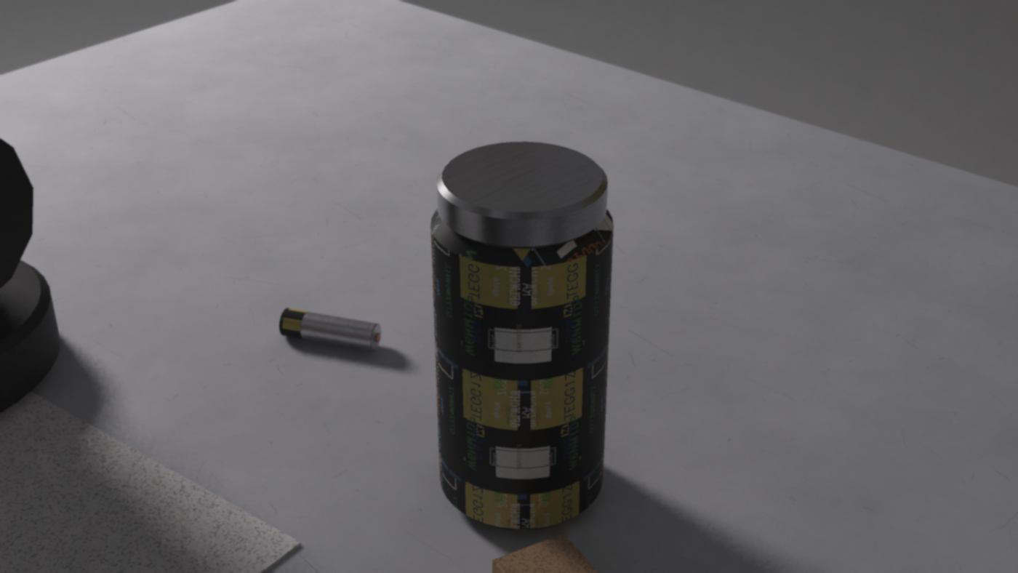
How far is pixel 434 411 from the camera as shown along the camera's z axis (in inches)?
24.90

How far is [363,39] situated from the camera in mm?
1058

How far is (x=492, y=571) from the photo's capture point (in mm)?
519

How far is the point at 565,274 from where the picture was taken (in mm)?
496

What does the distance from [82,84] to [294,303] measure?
0.362m

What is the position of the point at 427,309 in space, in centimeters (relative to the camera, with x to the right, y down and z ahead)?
(-4.3, 1.2, 71.1)

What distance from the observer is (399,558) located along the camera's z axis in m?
0.546

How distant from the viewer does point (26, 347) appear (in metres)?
0.630

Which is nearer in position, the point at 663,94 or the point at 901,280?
the point at 901,280

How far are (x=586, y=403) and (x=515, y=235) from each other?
0.085 metres

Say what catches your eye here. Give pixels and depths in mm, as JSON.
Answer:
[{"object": "jar", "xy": [521, 331], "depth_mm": 504}]

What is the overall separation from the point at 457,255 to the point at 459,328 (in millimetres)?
32

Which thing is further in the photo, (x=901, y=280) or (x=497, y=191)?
(x=901, y=280)

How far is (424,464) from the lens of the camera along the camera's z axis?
599 mm

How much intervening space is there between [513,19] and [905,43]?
37.38 inches

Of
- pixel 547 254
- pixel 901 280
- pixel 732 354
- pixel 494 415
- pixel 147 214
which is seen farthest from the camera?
pixel 147 214

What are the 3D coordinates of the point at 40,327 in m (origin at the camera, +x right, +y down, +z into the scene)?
(-0.221, 0.019, 0.640)

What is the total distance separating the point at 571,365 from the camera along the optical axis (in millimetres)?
518
